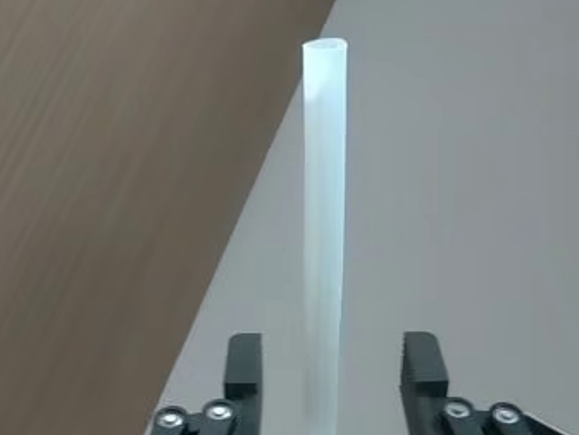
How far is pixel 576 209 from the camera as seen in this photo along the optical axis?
0.809 metres

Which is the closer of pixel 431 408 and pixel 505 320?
pixel 431 408

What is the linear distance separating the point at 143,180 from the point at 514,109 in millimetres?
491

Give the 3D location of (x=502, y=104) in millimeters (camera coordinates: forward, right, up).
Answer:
(866, 274, 145)

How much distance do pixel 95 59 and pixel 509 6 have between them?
2.012 ft

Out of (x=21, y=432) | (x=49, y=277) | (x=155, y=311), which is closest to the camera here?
(x=49, y=277)

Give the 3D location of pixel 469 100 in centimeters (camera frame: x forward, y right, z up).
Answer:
(87.9, 23.5, 15.2)

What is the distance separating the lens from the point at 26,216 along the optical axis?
1.612 ft

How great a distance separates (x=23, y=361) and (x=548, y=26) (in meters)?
0.742

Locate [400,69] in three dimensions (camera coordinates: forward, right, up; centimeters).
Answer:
(91.2, 15.0, 19.8)

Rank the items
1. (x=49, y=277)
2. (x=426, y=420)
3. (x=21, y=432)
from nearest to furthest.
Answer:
(x=426, y=420) < (x=49, y=277) < (x=21, y=432)

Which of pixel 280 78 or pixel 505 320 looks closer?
pixel 505 320

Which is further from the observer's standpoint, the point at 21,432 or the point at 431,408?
the point at 21,432

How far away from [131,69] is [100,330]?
253 mm

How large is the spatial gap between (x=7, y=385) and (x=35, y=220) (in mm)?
142

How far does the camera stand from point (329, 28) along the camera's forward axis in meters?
0.950

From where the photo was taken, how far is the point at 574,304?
780 millimetres

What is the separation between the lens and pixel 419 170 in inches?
34.29

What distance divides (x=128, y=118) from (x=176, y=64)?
77 mm

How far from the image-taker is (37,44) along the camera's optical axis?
0.442 m

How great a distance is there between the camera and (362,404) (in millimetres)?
816

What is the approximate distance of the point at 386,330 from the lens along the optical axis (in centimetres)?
83.1

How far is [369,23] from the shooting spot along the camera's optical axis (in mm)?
941
